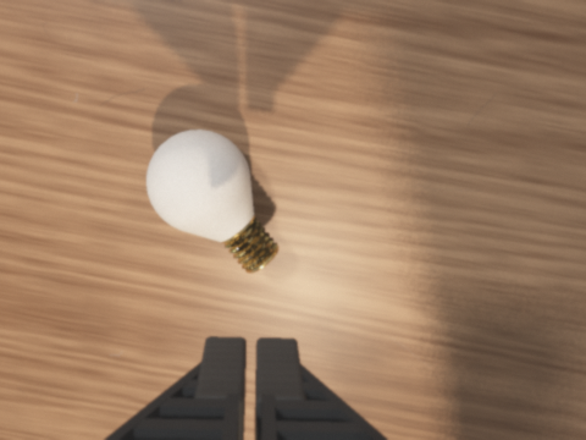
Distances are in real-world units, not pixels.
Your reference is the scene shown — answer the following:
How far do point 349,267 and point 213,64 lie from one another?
101 millimetres

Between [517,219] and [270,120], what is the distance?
0.109m

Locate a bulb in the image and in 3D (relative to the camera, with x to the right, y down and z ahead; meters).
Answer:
(209, 194), at (-0.028, -0.008, 0.158)

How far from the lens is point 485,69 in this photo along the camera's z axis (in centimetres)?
18.3

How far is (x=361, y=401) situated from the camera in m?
0.234

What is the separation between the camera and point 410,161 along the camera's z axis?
194 mm

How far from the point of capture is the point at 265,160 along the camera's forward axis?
7.57 inches

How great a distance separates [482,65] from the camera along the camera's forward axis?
0.183m

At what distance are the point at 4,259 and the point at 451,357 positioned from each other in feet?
0.680

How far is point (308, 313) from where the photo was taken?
0.711 ft

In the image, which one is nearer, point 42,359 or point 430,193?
point 430,193

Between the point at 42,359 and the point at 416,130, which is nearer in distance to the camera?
the point at 416,130

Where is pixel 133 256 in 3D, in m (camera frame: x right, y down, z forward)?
(-0.070, 0.016, 0.205)

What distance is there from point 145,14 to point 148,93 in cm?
2.8

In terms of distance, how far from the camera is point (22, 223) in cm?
19.9

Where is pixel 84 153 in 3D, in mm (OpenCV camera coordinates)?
(-85, -27, 189)

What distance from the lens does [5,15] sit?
17.1cm
